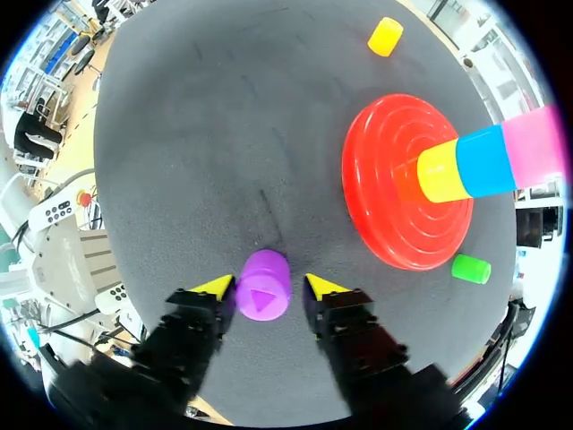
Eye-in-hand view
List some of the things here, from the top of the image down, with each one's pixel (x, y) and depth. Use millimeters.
- red round plate: [388, 207], 126 mm
- purple cylinder: [264, 288], 92 mm

